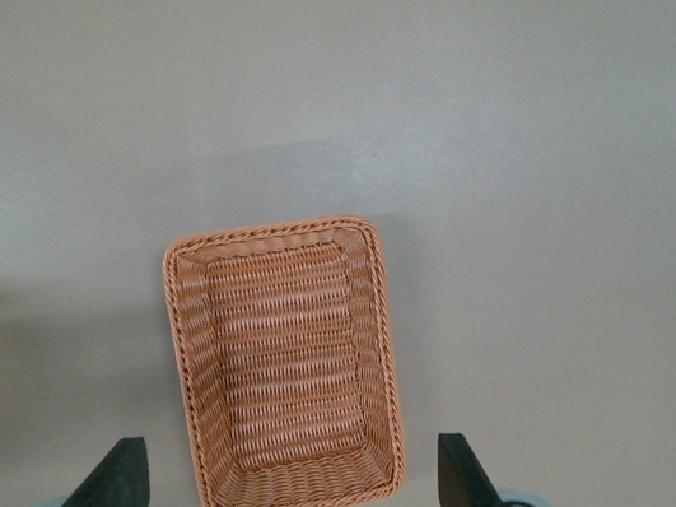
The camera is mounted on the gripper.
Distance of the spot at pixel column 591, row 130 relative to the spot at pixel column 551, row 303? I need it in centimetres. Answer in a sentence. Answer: distance from the spot at pixel column 551, row 303 to the spot at pixel column 591, row 130 is roughly 22.1 cm
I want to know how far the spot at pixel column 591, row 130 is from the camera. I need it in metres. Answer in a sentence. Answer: The range from the camera to the spot at pixel column 591, row 130 is 0.617 m.
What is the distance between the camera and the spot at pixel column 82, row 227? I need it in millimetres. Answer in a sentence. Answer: The range from the camera to the spot at pixel column 82, row 227 is 584 mm.
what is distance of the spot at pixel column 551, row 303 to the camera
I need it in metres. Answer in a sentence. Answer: Seen from the camera, the spot at pixel column 551, row 303 lies at a depth of 0.631 m.
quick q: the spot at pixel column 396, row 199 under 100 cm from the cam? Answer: Yes.
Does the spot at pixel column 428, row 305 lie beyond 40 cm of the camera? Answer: Yes.
